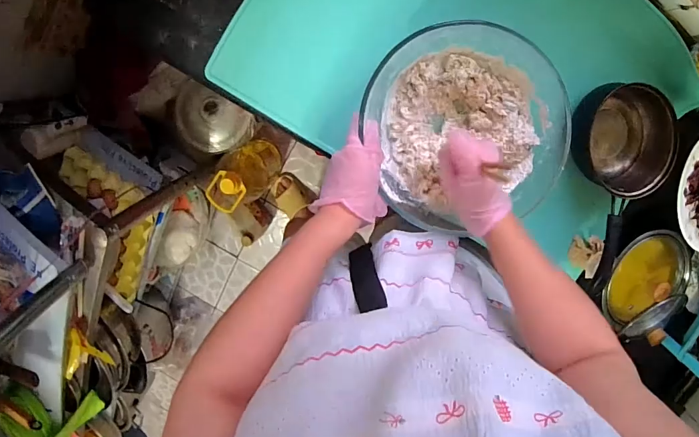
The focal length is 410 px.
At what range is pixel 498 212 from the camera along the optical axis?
43.2 cm

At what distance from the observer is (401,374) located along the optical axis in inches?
10.43

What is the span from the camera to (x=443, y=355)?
27.5 centimetres

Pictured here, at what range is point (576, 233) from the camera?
0.615m

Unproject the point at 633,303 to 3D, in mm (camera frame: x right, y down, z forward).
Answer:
(513, 170, 619)

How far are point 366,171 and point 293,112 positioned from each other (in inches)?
7.99

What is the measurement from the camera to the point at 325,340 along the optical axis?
0.327 meters

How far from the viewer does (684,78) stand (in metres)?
0.464

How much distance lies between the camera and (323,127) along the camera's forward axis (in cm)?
60.7

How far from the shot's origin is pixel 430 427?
22.9 cm

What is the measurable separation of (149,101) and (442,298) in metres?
0.957

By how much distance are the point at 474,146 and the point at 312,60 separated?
0.290 meters

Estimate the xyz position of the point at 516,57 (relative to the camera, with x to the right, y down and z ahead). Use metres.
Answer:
(0.213, -0.209, 0.475)

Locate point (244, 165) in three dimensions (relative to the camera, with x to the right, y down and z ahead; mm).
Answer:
(-356, -170, 1346)

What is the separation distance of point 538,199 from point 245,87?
0.445 meters

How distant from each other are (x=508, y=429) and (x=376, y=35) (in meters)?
0.528

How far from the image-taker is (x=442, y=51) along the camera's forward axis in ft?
1.649
